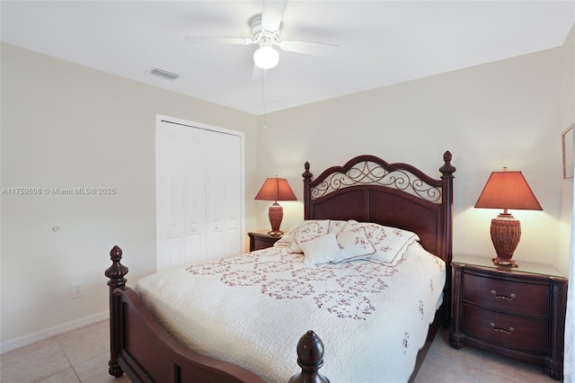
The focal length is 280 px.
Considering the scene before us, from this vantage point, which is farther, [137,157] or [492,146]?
[137,157]

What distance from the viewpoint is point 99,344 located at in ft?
7.72

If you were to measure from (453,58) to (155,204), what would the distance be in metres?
3.29

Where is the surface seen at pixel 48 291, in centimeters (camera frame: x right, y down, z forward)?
(-209, 88, 245)

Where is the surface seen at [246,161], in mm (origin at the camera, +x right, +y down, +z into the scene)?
(-608, -448, 4168)

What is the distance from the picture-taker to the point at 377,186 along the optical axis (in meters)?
2.99

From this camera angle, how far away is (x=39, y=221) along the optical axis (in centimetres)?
240

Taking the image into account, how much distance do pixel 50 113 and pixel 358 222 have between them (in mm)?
3045

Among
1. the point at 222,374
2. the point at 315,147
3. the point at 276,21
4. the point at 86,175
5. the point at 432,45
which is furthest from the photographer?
the point at 315,147

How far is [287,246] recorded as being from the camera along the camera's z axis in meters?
2.94

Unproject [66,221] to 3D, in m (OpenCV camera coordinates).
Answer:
(-2.01, 0.27, 2.54)

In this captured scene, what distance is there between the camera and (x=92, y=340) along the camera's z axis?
2414mm

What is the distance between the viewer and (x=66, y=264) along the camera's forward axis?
8.34 feet

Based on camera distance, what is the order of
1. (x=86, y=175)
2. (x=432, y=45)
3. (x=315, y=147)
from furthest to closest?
(x=315, y=147) → (x=86, y=175) → (x=432, y=45)

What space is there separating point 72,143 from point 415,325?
3106 mm

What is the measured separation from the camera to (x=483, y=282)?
7.11 ft

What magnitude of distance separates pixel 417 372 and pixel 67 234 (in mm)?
3031

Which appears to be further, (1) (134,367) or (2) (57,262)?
(2) (57,262)

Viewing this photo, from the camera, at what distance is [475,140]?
2.56m

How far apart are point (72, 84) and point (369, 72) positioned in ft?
9.14

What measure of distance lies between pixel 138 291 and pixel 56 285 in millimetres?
1290

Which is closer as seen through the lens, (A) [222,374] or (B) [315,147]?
(A) [222,374]

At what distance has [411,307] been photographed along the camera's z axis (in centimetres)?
158
